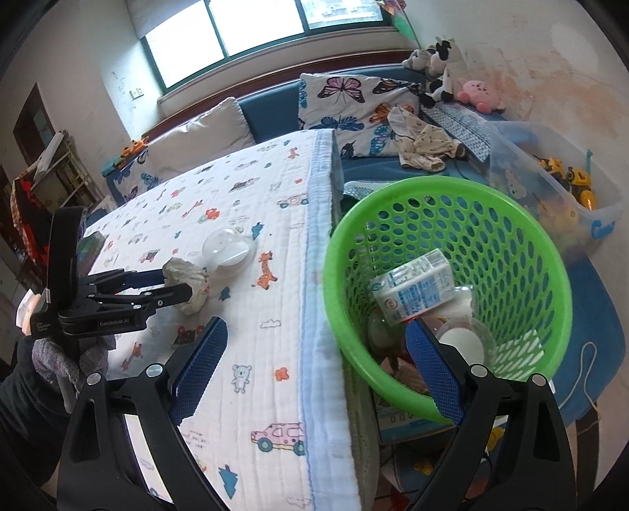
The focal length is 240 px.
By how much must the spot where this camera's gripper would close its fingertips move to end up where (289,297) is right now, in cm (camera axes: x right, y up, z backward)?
(-2.7, -0.6, -10.2)

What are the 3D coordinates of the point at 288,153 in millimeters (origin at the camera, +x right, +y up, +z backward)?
(-57, 204, -461)

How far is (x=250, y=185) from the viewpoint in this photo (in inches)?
16.09

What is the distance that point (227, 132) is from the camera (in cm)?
105.8

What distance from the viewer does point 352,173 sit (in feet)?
3.007

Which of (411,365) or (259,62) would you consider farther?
(259,62)

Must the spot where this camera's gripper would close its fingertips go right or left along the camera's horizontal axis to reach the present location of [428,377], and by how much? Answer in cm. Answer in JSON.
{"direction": "right", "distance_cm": 4.5}

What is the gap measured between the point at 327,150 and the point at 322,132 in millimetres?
102

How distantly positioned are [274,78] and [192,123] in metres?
0.591

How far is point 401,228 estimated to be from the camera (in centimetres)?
31.1

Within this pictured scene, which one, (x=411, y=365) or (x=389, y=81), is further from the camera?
(x=389, y=81)

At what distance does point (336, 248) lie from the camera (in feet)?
0.755

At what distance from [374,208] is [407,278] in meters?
0.098

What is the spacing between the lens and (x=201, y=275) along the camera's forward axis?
0.778 feet

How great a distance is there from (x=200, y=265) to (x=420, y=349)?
289mm

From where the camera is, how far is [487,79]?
64.8 centimetres

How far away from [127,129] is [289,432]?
1955mm

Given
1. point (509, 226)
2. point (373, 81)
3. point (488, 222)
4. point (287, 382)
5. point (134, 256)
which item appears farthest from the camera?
point (373, 81)

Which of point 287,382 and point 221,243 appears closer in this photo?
point 287,382

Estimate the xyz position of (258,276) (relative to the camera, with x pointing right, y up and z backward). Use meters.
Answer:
(-0.063, -0.025, -0.259)

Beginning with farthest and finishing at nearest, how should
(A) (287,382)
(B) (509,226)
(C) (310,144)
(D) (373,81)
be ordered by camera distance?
(D) (373,81) → (C) (310,144) → (B) (509,226) → (A) (287,382)

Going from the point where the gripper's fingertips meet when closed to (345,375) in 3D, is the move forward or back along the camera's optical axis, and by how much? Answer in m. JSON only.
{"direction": "forward", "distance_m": 0.039}

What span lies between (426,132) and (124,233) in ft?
3.615

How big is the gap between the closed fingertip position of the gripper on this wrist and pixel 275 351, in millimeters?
91

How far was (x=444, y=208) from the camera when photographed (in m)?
0.289

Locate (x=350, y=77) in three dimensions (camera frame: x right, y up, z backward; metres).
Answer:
(0.161, 0.835, -0.923)

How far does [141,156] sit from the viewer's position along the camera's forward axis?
111.0 cm
